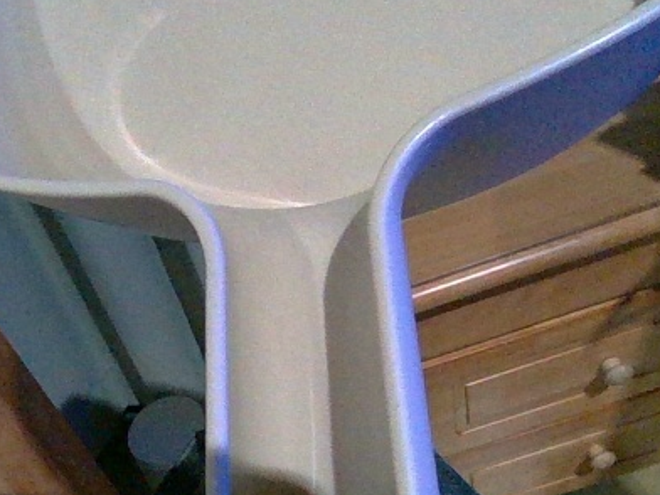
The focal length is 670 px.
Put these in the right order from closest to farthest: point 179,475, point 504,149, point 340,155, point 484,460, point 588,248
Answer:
1. point 179,475
2. point 504,149
3. point 340,155
4. point 588,248
5. point 484,460

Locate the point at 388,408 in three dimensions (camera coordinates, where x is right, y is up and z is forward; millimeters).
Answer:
(7, -19, 81)

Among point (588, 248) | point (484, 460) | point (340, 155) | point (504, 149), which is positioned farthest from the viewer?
point (484, 460)

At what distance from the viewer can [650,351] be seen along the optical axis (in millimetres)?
656

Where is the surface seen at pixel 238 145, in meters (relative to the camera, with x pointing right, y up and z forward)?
(-0.026, 0.028, 0.191)

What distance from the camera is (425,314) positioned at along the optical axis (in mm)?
535

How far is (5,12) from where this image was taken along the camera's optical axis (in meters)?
0.211

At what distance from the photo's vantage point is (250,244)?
10.6 cm

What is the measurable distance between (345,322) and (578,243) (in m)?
0.469

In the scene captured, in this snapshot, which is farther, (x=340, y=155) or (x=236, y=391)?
(x=340, y=155)

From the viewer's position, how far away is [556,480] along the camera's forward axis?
2.506ft

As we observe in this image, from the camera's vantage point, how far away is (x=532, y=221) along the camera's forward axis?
0.550 m

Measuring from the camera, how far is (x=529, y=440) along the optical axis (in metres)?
0.696

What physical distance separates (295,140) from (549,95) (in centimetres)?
9.7

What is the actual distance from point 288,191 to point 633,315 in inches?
20.49

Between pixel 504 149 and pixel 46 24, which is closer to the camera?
pixel 504 149

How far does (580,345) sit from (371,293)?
0.579m

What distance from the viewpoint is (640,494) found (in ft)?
2.938

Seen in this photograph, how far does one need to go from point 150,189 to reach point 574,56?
5.9cm

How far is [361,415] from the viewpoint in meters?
0.089

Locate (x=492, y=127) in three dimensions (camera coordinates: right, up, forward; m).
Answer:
(0.022, 0.017, 0.099)

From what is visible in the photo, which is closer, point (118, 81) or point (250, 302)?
point (250, 302)
